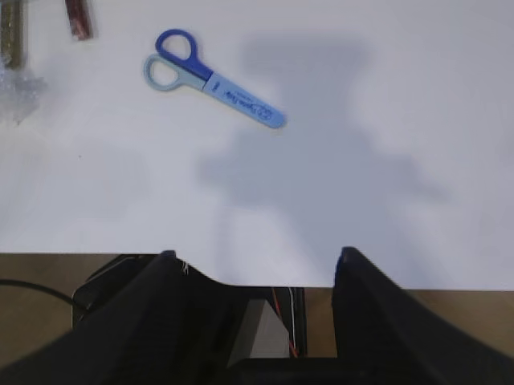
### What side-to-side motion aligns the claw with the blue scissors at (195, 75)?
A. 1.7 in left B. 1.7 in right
A

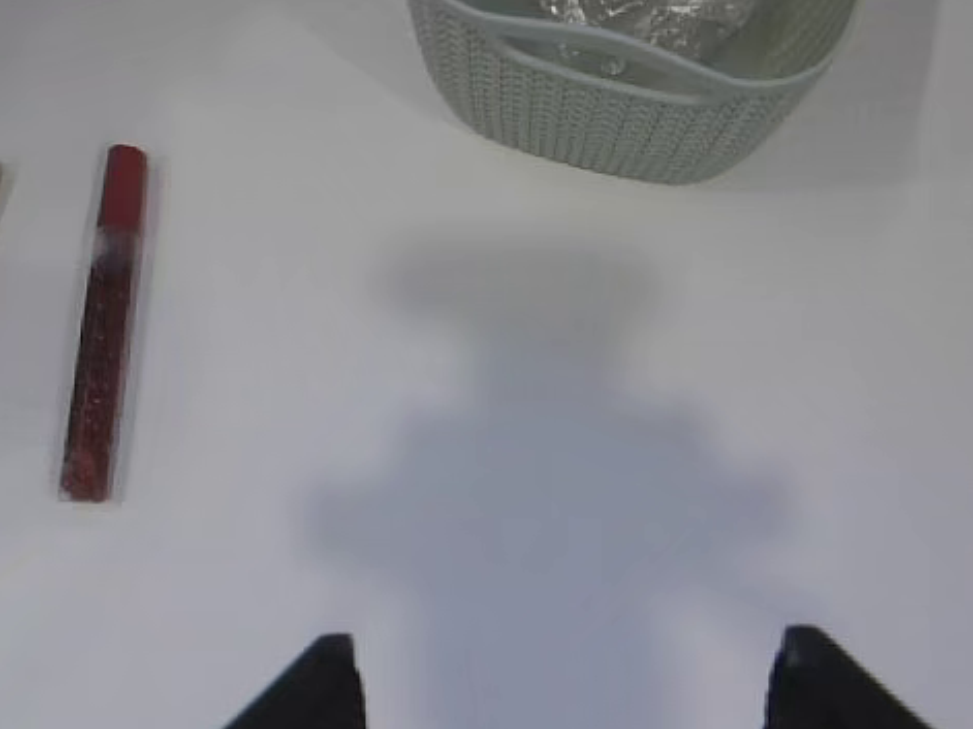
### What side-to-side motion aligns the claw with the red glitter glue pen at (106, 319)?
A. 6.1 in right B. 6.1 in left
B

